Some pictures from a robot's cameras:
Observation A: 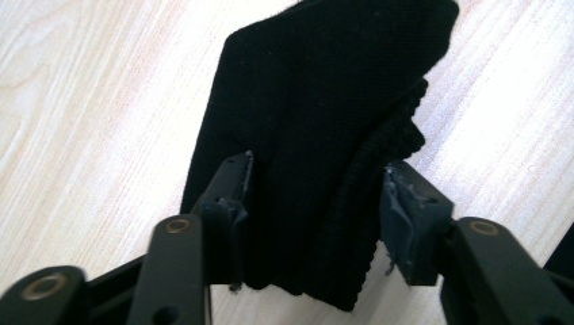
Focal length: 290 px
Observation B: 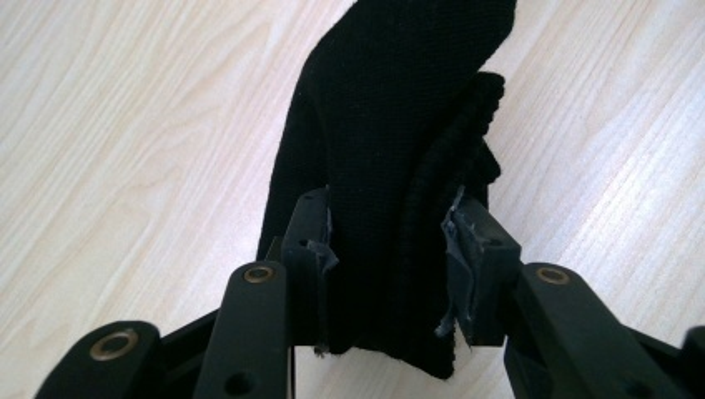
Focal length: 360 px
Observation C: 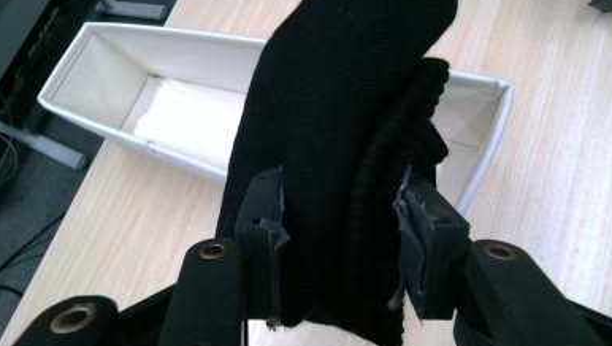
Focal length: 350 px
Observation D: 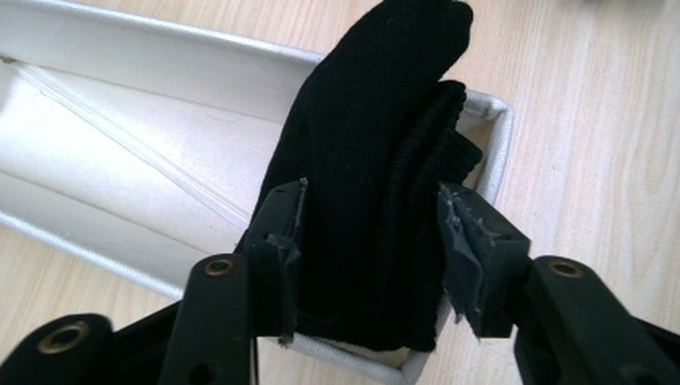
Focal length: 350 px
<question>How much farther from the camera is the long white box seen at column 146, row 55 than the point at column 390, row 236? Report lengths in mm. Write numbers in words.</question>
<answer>One hundred four millimetres.</answer>
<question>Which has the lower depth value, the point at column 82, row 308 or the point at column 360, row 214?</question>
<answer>The point at column 360, row 214.</answer>
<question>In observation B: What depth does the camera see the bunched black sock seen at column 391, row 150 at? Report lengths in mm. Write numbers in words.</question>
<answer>Eighty-six millimetres.</answer>
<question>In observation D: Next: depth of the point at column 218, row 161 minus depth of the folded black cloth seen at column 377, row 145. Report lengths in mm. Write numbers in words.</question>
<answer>One hundred fifty-four millimetres.</answer>
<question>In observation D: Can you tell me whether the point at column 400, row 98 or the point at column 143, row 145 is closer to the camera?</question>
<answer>The point at column 400, row 98.</answer>
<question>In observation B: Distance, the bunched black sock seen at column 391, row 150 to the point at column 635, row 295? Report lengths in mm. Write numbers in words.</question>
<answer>One hundred twenty millimetres.</answer>
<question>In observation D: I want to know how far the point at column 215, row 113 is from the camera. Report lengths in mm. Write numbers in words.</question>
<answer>Two hundred fifty-three millimetres.</answer>
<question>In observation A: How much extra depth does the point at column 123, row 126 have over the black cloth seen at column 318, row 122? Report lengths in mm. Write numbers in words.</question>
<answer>Forty-eight millimetres.</answer>
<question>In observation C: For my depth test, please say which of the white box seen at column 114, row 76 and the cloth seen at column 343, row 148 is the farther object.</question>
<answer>The white box.</answer>
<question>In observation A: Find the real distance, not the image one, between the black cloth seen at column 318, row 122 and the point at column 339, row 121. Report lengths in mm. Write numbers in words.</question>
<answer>Six millimetres.</answer>
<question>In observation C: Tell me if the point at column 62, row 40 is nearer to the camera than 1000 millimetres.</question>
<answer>Nope.</answer>
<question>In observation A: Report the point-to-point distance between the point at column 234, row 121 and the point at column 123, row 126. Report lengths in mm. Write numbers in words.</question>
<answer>Sixty-nine millimetres.</answer>
